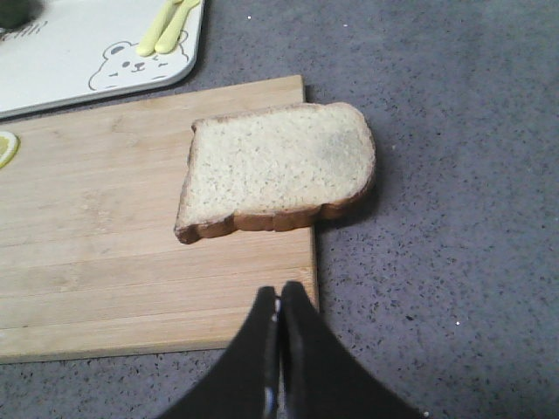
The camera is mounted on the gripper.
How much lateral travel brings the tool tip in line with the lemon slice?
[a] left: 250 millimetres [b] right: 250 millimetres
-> a
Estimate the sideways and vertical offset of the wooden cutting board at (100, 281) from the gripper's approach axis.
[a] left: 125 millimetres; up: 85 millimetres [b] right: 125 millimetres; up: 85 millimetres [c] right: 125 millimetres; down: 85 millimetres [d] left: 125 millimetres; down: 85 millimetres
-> d
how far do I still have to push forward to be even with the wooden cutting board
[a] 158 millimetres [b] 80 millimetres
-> a
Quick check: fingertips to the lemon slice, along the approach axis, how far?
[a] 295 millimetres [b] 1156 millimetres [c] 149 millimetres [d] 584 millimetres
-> a
